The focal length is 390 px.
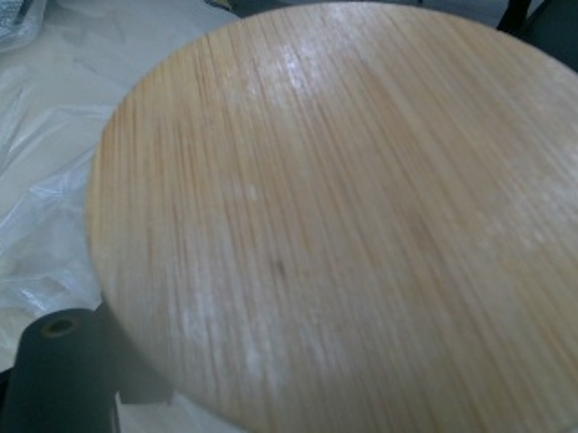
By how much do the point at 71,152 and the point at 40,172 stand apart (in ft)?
0.063

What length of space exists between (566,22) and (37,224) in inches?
37.03

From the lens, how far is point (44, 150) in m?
0.211

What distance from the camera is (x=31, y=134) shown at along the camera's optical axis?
0.208 metres

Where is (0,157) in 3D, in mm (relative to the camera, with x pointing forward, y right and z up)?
(196, -142, 29)

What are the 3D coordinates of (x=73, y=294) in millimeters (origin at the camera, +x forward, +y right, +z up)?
(216, -117, -43)

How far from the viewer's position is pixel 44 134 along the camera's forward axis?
0.213m

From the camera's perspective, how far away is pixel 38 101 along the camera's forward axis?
21.2 centimetres

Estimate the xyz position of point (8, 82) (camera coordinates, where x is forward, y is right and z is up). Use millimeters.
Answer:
(199, -140, 67)

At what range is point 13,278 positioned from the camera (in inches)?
8.05

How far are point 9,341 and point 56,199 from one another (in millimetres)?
78

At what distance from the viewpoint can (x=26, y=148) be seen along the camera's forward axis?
205mm

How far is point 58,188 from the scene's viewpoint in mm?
212

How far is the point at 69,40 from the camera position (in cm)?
22.2

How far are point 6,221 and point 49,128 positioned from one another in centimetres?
5.4

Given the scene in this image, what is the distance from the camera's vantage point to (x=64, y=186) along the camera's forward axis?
0.213 m
